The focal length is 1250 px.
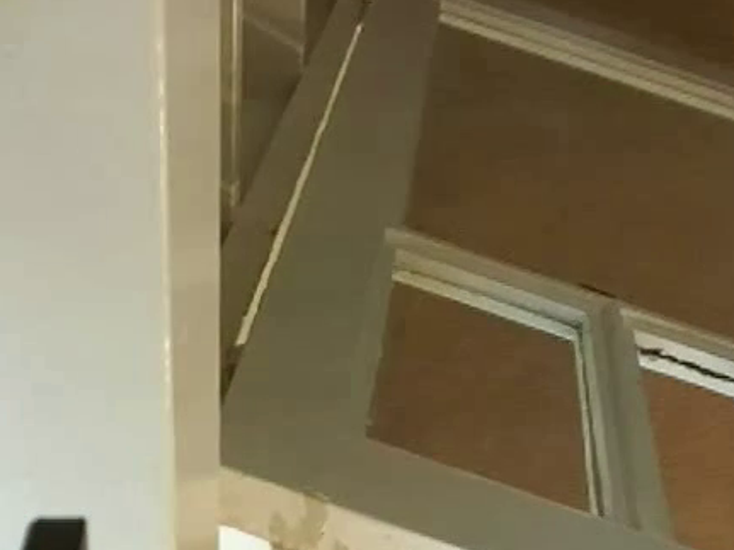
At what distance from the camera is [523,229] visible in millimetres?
1322

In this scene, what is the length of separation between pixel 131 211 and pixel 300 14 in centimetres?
62.1

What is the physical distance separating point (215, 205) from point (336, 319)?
25.5 cm

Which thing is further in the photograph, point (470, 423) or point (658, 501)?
point (470, 423)

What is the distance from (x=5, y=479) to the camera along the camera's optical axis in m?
0.316

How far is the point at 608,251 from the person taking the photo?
133.5 cm

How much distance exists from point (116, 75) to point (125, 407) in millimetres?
84

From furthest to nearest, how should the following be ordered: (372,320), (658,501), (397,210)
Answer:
(397,210)
(372,320)
(658,501)

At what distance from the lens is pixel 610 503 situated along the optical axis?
0.520 metres

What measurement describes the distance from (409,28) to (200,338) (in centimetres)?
72.2

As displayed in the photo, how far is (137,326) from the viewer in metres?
0.293

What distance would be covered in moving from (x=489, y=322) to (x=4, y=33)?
450mm

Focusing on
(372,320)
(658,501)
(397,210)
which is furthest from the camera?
(397,210)

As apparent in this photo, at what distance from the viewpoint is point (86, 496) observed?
31.6cm

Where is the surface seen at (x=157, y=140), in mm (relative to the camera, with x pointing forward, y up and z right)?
(272, 29, -46)

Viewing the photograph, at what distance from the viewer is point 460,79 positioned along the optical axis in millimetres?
1225

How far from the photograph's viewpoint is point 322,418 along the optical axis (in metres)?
0.491

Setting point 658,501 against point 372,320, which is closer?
point 658,501

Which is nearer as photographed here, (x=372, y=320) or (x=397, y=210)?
(x=372, y=320)

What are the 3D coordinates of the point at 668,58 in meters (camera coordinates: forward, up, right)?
(1.241, 0.198, 0.275)

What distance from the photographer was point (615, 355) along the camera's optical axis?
64.6 cm

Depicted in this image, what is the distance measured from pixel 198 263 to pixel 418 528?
0.600 feet

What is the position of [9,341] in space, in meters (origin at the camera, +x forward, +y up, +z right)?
(0.298, -0.016, -0.088)
